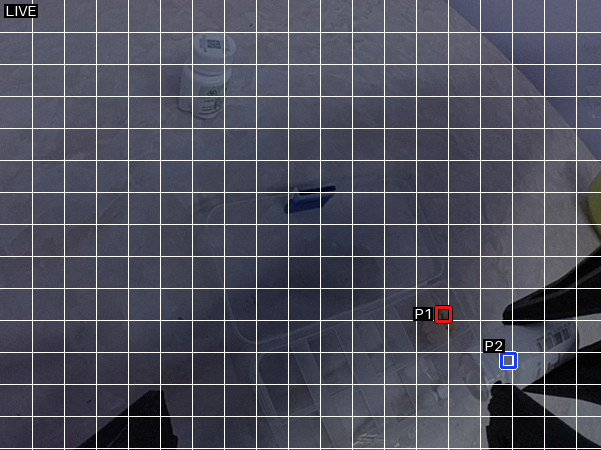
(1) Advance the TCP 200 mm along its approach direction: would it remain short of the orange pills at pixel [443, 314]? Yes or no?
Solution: No
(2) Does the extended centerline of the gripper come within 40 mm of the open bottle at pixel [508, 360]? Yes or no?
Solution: No
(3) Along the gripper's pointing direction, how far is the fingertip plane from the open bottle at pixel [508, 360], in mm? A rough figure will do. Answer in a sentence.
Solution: Ignoring sideways offset, the open bottle at pixel [508, 360] is ahead of the fingertips along the gripper's pointing direction by 39 mm.
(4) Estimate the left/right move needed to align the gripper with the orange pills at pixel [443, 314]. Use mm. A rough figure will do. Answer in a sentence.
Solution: Measured left/right from the fingertips, the orange pills at pixel [443, 314] sit 72 mm right.
